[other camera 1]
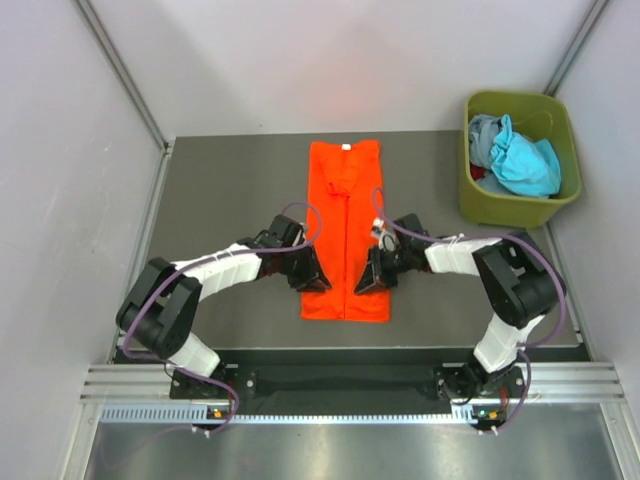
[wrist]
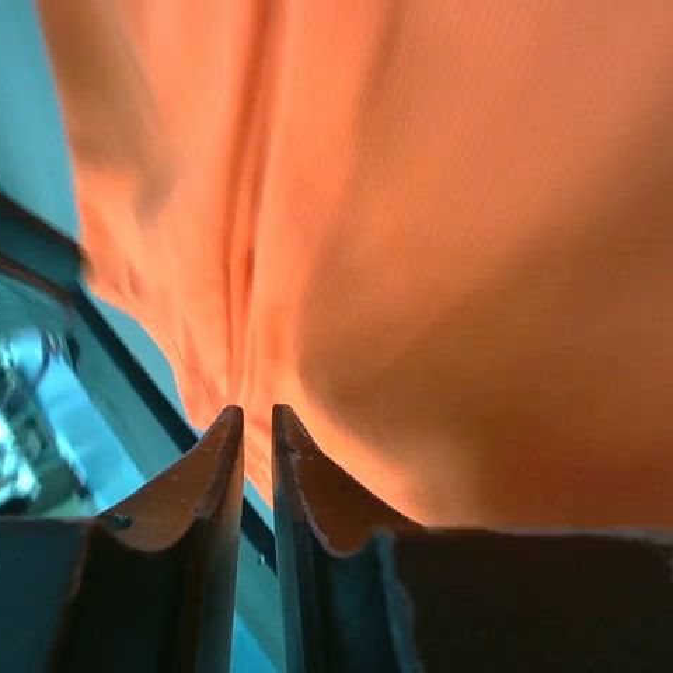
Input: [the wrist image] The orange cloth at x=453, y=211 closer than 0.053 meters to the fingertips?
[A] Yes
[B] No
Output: [B]
